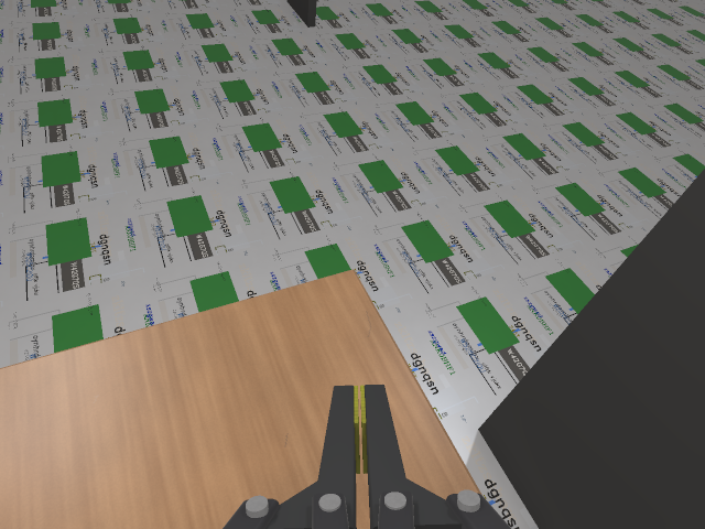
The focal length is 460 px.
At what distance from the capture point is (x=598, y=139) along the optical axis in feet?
5.348

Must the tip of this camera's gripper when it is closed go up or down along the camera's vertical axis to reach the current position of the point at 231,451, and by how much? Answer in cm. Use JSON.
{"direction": "down", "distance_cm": 3.3}

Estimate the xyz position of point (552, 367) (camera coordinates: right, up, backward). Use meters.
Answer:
(0.285, -0.147, -0.656)

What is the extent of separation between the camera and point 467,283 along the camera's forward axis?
1124mm

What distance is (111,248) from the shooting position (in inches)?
42.00

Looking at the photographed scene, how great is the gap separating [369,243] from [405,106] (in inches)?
27.15

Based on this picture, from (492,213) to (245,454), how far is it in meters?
1.215

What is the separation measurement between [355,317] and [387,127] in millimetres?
1368

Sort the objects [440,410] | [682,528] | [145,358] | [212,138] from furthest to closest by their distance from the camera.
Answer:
[212,138] → [440,410] → [682,528] → [145,358]

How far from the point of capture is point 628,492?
58.6cm

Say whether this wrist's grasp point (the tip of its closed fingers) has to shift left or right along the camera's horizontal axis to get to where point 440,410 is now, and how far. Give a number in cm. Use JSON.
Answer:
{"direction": "right", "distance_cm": 17.0}

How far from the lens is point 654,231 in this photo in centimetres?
46.8

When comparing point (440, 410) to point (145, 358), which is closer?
point (145, 358)

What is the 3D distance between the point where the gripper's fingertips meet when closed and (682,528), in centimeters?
59.0

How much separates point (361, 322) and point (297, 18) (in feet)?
6.789

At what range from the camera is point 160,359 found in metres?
0.221

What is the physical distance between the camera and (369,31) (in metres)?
1.985

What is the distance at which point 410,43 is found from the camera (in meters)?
1.955

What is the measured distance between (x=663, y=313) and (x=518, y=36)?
6.684ft

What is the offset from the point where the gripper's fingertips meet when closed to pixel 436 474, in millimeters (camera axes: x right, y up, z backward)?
(35, -45, -51)

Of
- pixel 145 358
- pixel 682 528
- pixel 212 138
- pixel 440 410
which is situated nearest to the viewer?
pixel 145 358

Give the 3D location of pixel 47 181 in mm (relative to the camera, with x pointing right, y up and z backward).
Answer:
(-783, 214, -1182)

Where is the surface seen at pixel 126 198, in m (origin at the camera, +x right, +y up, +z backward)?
(-0.578, 0.167, -1.174)

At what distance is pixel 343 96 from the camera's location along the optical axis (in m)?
1.617

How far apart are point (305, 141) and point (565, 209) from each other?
0.805 meters

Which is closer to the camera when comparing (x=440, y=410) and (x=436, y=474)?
(x=436, y=474)
